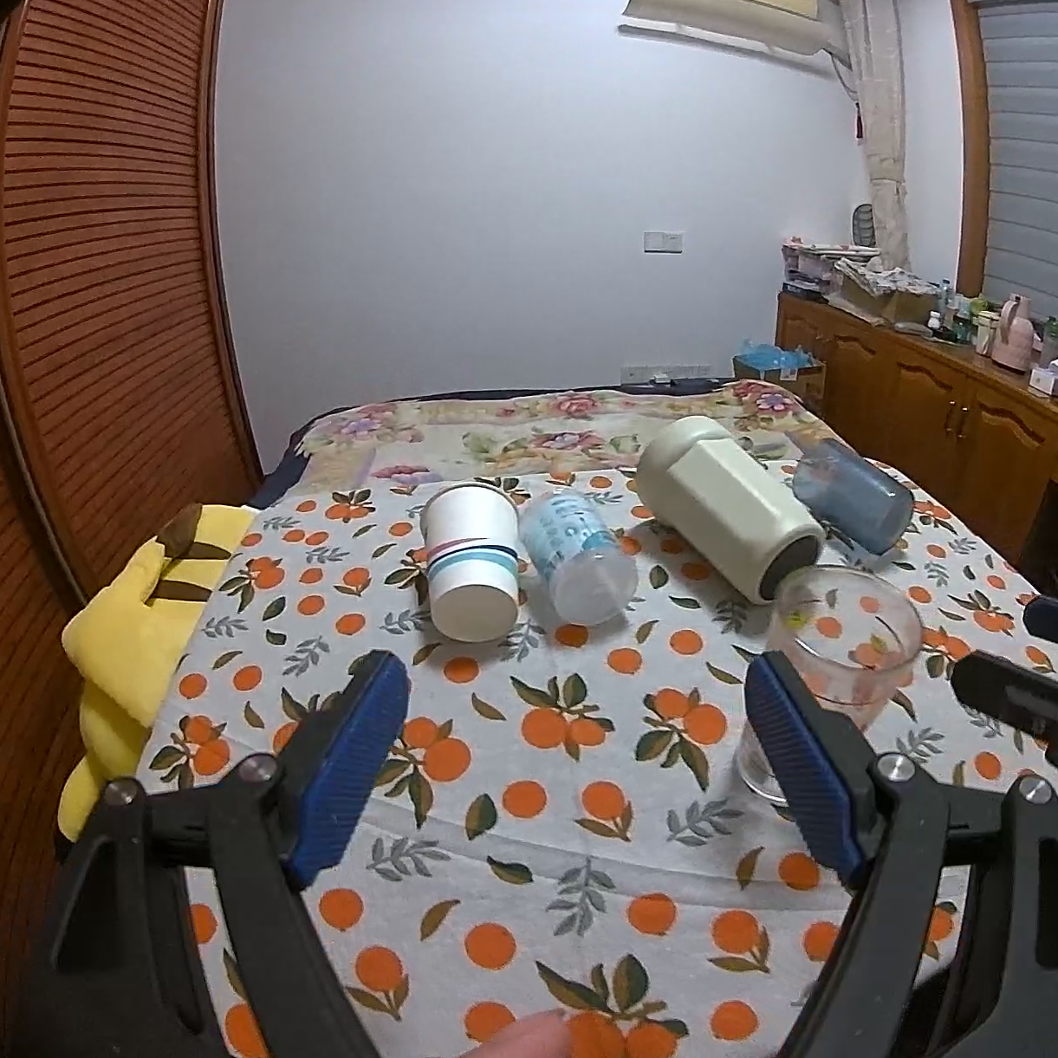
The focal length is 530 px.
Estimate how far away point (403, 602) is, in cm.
34.7
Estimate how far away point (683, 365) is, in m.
2.359
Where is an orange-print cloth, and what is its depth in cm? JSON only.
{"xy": [562, 835], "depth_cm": 21.1}
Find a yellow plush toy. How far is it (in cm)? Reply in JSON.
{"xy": [133, 628], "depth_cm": 37.6}
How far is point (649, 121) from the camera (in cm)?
173.5
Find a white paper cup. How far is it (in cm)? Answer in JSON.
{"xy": [465, 522], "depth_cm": 32.5}
